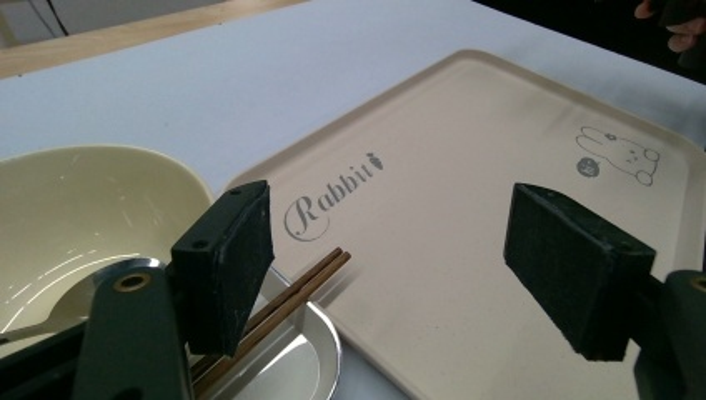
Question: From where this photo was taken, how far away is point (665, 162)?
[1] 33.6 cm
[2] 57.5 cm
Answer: [1] 33.6 cm

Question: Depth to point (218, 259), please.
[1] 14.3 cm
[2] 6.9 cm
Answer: [2] 6.9 cm

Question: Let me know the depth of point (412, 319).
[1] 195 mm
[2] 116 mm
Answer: [1] 195 mm

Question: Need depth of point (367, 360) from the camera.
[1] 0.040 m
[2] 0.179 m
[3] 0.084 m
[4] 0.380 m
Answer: [2] 0.179 m

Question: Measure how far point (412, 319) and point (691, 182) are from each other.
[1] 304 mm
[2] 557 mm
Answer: [1] 304 mm

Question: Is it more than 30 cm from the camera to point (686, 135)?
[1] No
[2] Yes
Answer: [2] Yes

